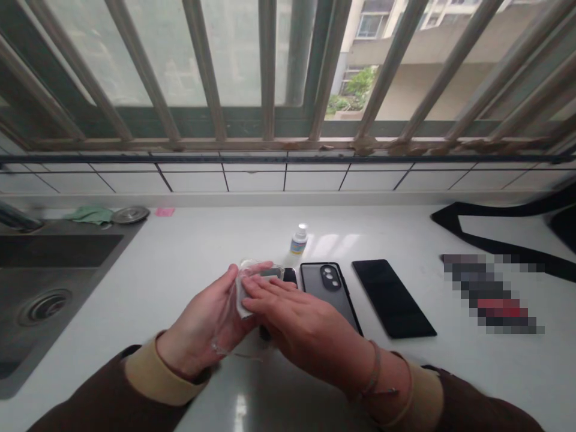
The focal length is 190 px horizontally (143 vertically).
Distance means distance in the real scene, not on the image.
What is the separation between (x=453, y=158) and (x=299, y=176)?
0.347 m

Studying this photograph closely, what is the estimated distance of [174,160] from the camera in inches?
16.05

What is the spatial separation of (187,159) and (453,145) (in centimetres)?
58.3

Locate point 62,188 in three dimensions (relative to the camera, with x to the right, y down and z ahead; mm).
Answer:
(-574, -92, 434)

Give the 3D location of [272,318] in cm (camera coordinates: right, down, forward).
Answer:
(-1.7, 14.2, 19.8)

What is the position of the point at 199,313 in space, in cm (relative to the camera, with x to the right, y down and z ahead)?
(-9.9, 14.5, 20.4)

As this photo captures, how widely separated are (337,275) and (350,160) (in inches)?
13.17

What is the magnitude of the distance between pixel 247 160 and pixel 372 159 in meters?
0.283

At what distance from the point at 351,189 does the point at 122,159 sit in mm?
563

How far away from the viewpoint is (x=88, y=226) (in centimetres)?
45.1

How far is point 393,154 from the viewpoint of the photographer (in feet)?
1.497

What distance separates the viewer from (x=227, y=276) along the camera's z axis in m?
0.254

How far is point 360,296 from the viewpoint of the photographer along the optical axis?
1.141 feet

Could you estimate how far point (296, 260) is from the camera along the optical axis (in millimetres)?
399

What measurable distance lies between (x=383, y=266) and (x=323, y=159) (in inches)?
12.80

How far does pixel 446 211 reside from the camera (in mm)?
564

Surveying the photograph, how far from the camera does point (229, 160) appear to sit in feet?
1.399

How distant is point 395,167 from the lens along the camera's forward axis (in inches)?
19.12
